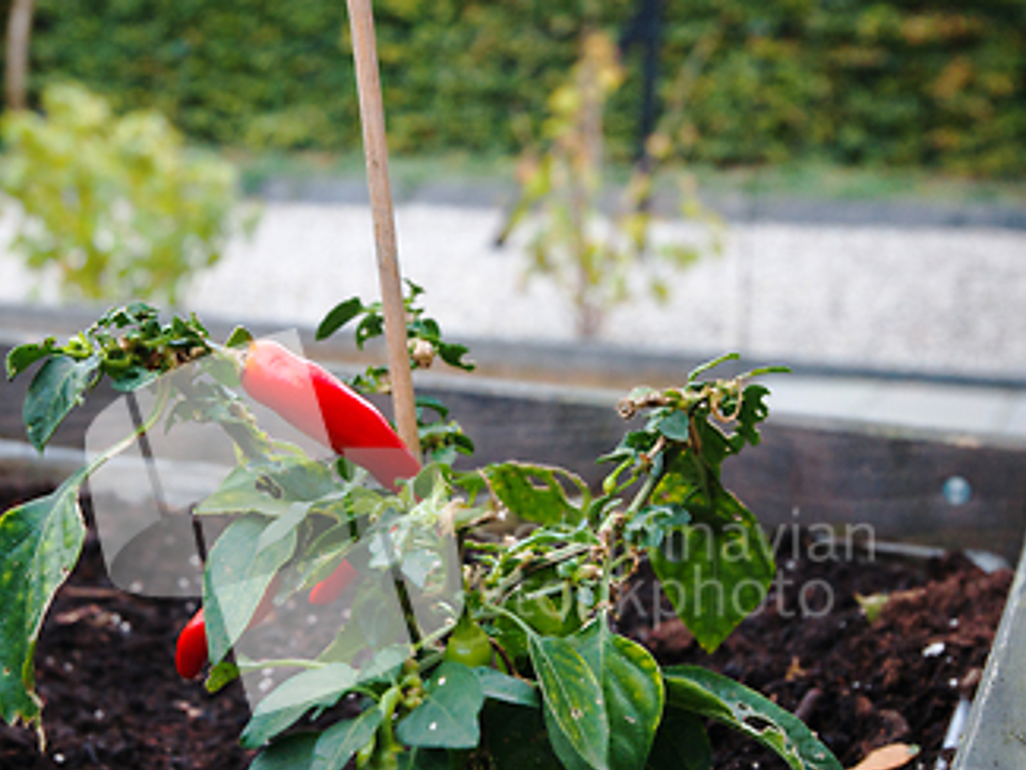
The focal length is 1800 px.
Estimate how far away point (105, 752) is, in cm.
113.9
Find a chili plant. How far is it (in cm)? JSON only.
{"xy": [427, 610], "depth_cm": 88.7}
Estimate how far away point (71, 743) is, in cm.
115.1
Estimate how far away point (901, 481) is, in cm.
127.9
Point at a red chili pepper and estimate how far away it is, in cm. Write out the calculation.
Location: (326, 411)
Endpoints: (247, 355), (415, 474)
Apparent span = sqrt((415 - 247)^2 + (474 - 355)^2) = 206 px
True span ≈ 9.8 cm
Distance = focal length * true span / apparent span = 1800 * 9.8 / 206 = 85.6 cm
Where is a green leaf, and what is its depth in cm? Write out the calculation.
Location: (23, 591)
Endpoints: (1, 714), (71, 478)
Apparent span = sqrt((71 - 1)^2 + (714 - 478)^2) = 246 px
True span ≈ 11.2 cm
Distance = focal length * true span / apparent span = 1800 * 11.2 / 246 = 82.0 cm
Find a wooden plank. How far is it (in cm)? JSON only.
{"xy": [497, 414], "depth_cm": 139.5}
